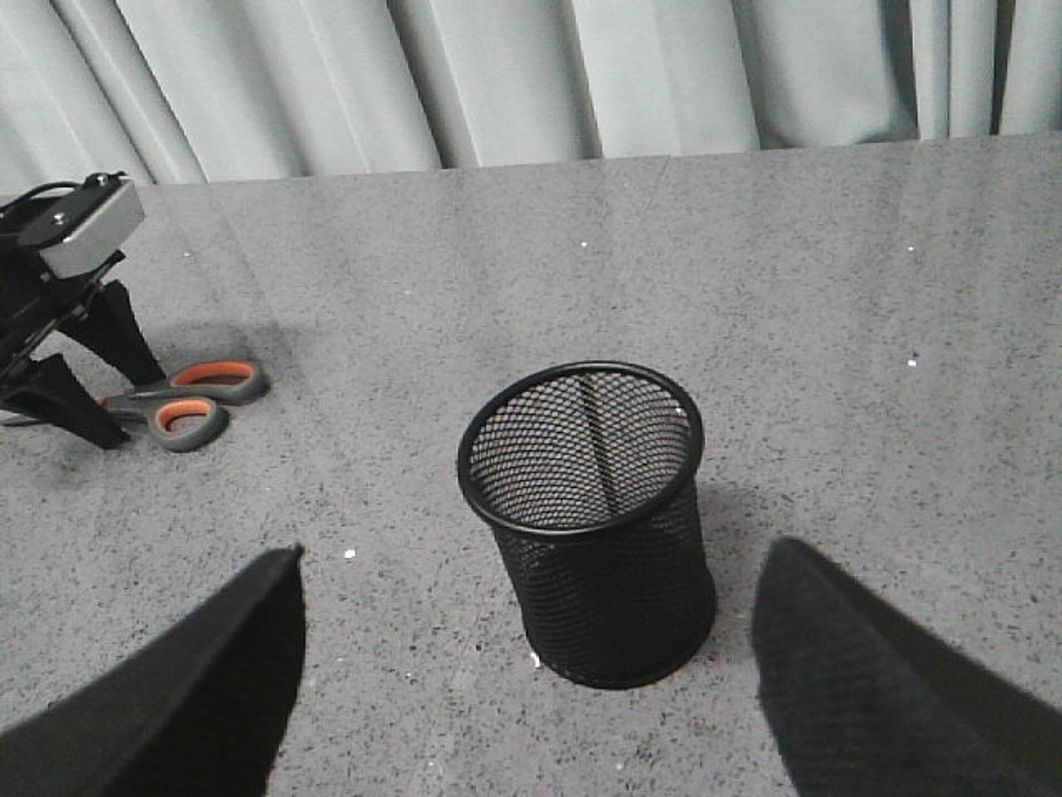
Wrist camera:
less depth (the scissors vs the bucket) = The bucket
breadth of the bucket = 77 mm
